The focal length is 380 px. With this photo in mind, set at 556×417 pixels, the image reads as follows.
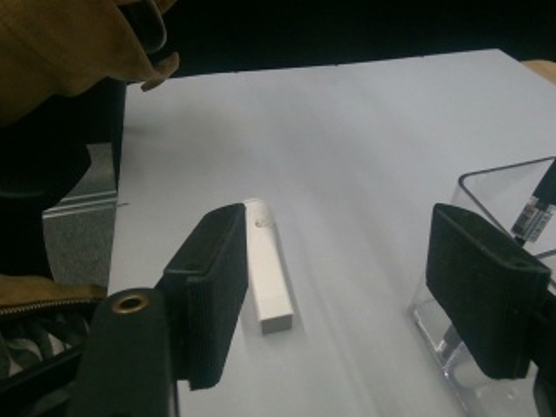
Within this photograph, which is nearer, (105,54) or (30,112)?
(105,54)

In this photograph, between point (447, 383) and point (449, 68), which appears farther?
point (449, 68)

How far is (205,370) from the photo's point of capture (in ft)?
0.235

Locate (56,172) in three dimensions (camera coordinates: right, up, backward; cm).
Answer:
(-18.6, 3.0, -32.8)

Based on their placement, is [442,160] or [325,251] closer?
[325,251]

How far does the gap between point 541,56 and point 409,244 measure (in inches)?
54.76

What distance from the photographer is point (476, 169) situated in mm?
328

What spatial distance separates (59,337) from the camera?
0.277 meters

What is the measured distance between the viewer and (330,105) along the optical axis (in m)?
0.409

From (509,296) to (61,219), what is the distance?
4.531 feet

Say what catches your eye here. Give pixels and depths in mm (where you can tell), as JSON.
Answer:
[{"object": "clear holder", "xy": [539, 252]}, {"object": "block", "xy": [268, 278], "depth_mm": 221}]

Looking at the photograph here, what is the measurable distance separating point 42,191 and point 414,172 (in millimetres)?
312

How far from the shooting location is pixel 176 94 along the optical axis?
1.394ft

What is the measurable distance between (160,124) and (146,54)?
0.299ft

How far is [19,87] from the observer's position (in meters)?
0.302

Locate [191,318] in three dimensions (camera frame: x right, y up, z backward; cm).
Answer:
(-1.5, -2.0, -6.9)

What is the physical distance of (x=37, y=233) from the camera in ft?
1.223

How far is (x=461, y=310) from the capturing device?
0.080 m
